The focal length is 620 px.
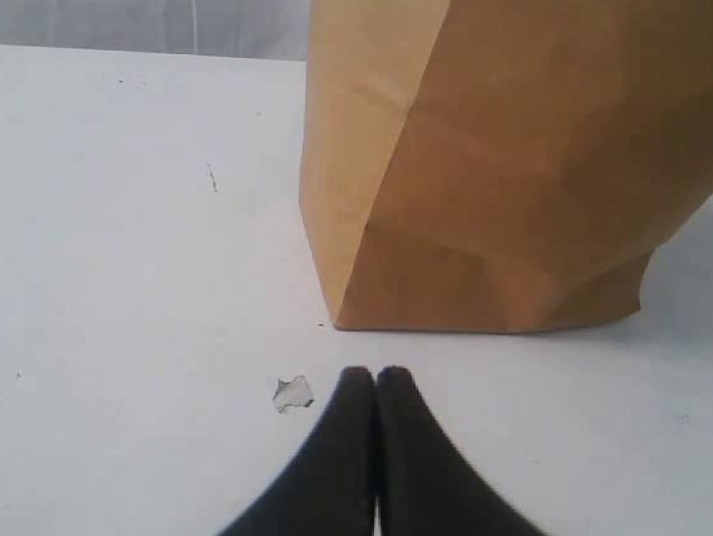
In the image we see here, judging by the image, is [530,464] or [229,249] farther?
[229,249]

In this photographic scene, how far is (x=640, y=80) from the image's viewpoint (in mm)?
245

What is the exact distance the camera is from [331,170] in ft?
1.141

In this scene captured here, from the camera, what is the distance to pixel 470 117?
0.254 m

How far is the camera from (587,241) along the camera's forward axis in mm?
320

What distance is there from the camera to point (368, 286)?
1.090ft

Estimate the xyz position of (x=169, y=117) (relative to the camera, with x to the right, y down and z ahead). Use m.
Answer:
(-0.161, -0.129, 0.533)

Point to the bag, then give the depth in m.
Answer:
[507, 162], 0.273 m

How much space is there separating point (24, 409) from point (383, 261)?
178mm

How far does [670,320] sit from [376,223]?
24.4 cm

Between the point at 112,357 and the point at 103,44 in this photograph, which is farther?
the point at 103,44

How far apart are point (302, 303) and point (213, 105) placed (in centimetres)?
28.2

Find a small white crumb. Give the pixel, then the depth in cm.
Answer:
[294, 392], 31.4 cm

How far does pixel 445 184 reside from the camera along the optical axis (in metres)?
0.283

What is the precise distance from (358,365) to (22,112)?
0.355 meters

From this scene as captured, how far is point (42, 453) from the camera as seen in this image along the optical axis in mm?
265

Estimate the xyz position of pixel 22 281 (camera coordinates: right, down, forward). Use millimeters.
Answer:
(-182, 7, 345)

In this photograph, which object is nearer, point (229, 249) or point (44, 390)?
point (44, 390)

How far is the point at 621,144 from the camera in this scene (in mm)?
270
